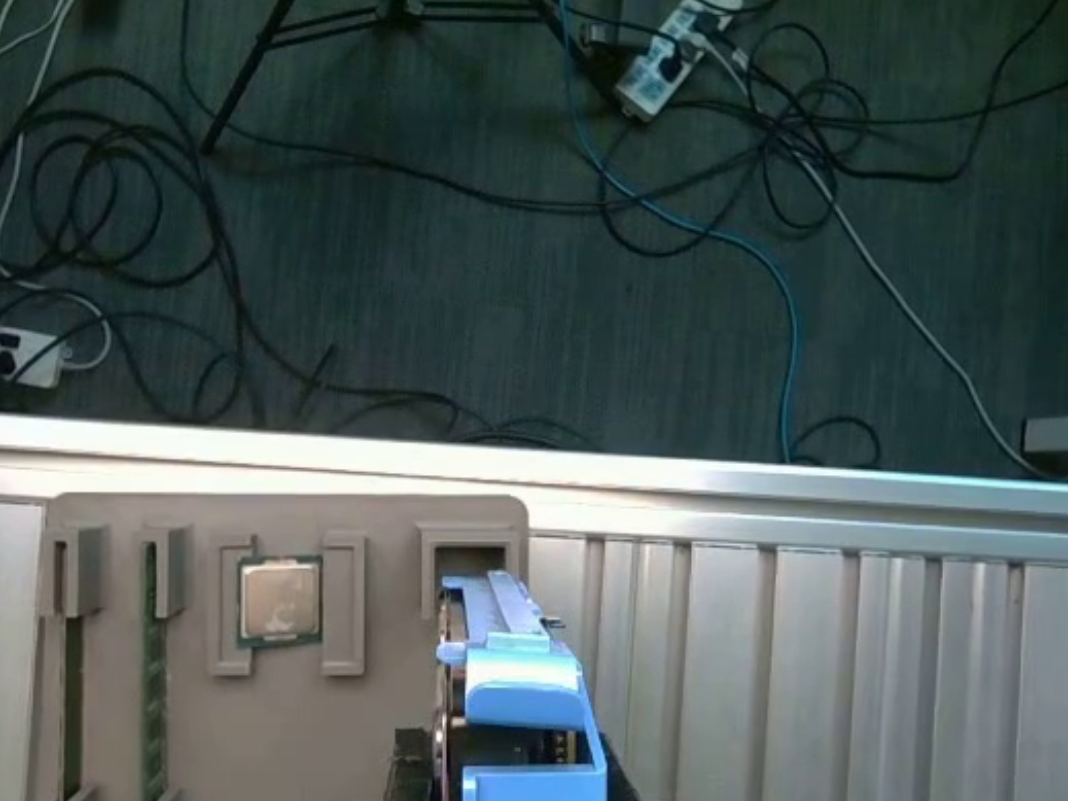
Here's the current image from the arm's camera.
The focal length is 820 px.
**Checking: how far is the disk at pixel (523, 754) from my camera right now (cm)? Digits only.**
13.0

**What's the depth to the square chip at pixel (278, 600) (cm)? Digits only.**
34.4

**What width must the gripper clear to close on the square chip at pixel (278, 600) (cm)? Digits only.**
3.4

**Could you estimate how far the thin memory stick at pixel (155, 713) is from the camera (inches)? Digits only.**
13.1

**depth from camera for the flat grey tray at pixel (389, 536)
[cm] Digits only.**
35.5

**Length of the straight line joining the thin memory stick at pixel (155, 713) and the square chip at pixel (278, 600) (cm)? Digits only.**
6.8

